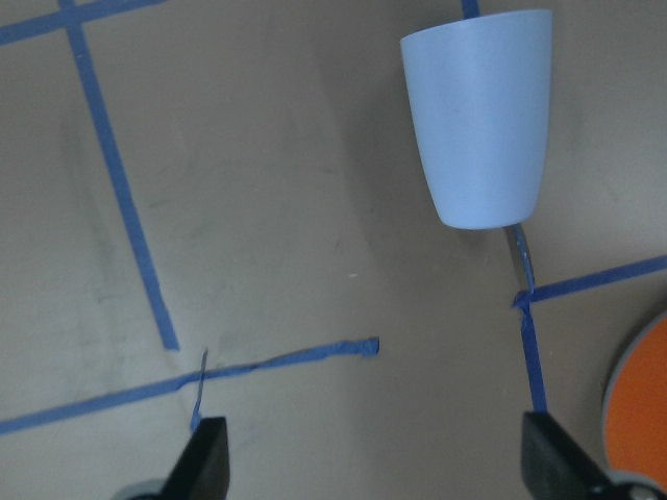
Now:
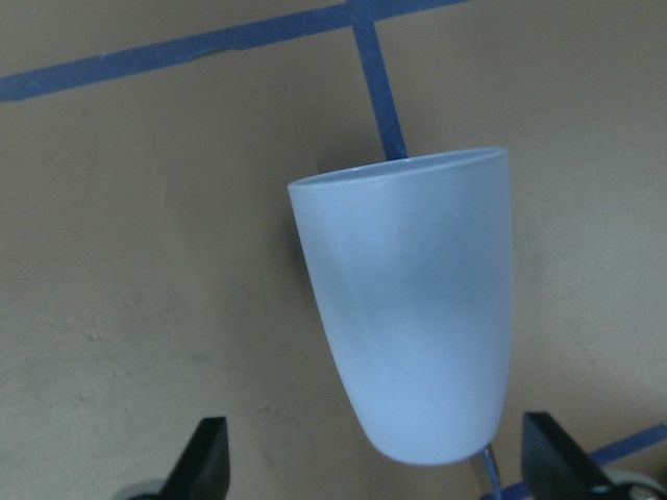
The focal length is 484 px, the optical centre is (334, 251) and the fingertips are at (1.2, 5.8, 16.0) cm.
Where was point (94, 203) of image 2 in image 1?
[269, 60]
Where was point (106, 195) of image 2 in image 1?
[277, 54]
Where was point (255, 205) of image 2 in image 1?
[374, 64]
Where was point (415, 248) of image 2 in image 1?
[482, 70]
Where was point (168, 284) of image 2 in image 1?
[312, 118]
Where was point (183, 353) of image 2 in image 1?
[319, 167]
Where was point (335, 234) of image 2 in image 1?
[428, 65]
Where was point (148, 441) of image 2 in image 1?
[294, 222]
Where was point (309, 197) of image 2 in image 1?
[413, 43]
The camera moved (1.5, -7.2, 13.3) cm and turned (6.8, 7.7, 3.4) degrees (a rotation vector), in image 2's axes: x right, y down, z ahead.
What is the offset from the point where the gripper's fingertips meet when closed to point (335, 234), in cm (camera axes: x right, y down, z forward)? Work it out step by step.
Match in image 1: (428, 65)
Lens distortion: small
Corrected for the turn = (428, 65) rotated by (-6.8, -7.7, -3.4) degrees = (351, 128)
Disparity in y = 128 − 234 = -106 px
Pixels from centre = 128 − 251 = -123 px
Depth = (focal length × move down − pixels from centre × move ahead) ÷ disparity = (484 × (-7.2) − (-123) × 13.3) ÷ (-106) = (-3484.8 − (-1635.9)) ÷ (-106) = -1848.9 ÷ (-106) = 17.4 cm
Right of the camera = (x − centre x) × depth ÷ focal length = (335 − 334) × 17.4 ÷ 484 = 0.0 cm
Down from the camera = (y − centre y) × depth ÷ focal length = (234 − 251) × 17.4 ÷ 484 = -0.6 cm
Offset = (right, down, depth) − fingertips = (0.0, -0.6, 17.4) − (1.2, 5.8, 16.0) = (-1.2, -6.4, 1.4) cm
If I closed now, would that point be between the fingertips? no
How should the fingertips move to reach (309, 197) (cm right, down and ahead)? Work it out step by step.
Match in image 1: (413, 43)
Lens distortion: small
Corrected for the turn = (413, 43) rotated by (-6.8, -7.7, -3.4) degrees = (335, 108)
Disparity in y = 108 − 197 = -89 px
Pixels from centre = 108 − 251 = -143 px
Depth = (focal length × move down − pixels from centre × move ahead) ÷ disparity = (484 × (-7.2) − (-143) × 13.3) ÷ (-89) = (-3484.8 − (-1901.9)) ÷ (-89) = -1582.9 ÷ (-89) = 17.8 cm
Right of the camera = (x − centre x) × depth ÷ focal length = (309 − 334) × 17.8 ÷ 484 = -0.9 cm
Down from the camera = (y − centre y) × depth ÷ focal length = (197 − 251) × 17.8 ÷ 484 = -2.0 cm
Offset = (right, down, depth) − fingertips = (-0.9, -2.0, 17.8) − (1.2, 5.8, 16.0) = (-2.1, -7.8, 1.8) cm
If I closed now, would that point be between the fingertips? no
